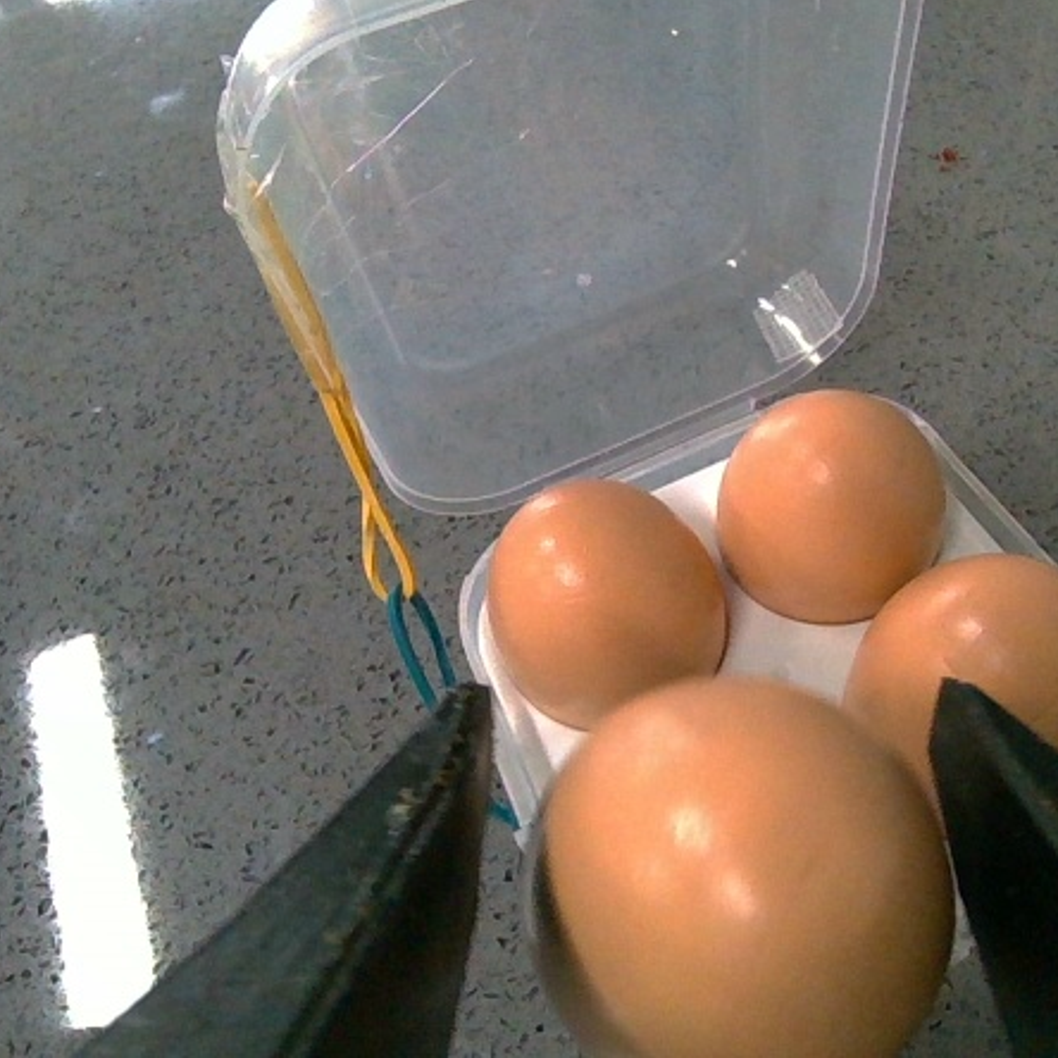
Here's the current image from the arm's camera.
- the egg at 832,496 z-depth: 16.3 centimeters
- the egg at 832,496 width across: 4.1 centimeters
